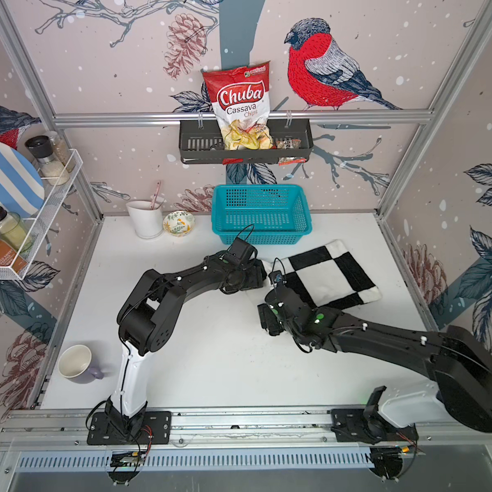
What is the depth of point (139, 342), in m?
0.545
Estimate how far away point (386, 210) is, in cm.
124.1
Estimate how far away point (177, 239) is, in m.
1.121
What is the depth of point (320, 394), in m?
0.813
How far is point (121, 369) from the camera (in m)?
0.602
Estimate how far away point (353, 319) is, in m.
0.581
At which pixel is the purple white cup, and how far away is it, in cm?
(77, 357), 77.8 cm
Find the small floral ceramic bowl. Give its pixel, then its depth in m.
(179, 224), 1.193 m
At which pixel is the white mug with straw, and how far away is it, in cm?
(146, 215), 106.2 cm
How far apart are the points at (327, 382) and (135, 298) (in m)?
0.601
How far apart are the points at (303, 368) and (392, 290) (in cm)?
42.2
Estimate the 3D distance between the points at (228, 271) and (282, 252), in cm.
44.3
